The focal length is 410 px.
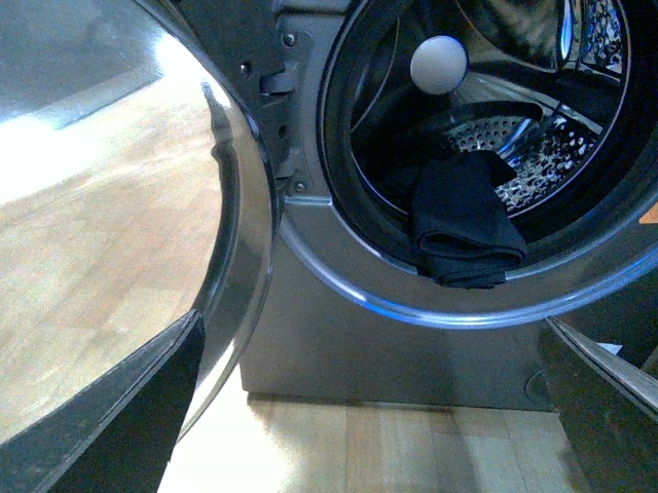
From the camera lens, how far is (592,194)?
485 millimetres

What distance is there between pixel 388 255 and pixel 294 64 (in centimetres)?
24.9

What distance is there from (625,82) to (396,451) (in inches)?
21.96

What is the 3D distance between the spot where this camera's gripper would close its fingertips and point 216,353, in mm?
245

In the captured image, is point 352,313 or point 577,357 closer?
point 577,357

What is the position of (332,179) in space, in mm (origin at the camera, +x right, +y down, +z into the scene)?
(5, -80, 445)

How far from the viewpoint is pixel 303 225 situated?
0.475m

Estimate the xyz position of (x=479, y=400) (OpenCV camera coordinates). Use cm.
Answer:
(22.6, 22.0, 61.0)

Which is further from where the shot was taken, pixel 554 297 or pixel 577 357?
pixel 554 297

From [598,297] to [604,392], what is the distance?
1.646 ft

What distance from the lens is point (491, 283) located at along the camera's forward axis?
496 millimetres

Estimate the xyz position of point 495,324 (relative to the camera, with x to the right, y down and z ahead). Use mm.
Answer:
(216, 92, 530)

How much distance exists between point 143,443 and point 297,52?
355 mm

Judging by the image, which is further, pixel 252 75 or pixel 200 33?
pixel 252 75

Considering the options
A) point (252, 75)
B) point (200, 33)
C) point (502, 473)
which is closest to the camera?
point (200, 33)

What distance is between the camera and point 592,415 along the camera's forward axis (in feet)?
0.265

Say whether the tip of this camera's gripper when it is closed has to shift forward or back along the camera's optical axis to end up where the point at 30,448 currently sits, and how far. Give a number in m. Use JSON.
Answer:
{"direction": "back", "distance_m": 0.042}

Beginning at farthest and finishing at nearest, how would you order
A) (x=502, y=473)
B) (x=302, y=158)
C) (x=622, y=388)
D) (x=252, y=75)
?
1. (x=502, y=473)
2. (x=302, y=158)
3. (x=252, y=75)
4. (x=622, y=388)

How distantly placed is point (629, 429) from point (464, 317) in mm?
474

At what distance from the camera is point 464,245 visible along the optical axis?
1.619 ft

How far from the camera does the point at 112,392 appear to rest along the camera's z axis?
0.070m

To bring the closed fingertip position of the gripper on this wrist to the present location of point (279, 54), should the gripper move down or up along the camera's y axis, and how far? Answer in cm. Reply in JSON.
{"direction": "up", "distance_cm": 18.5}

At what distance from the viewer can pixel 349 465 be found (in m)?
0.601

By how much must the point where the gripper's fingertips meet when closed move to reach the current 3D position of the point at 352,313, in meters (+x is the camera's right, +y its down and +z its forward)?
(0.021, 0.062, 0.439)

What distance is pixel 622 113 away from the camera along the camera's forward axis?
0.454 metres

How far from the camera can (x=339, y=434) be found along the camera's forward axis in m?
0.624
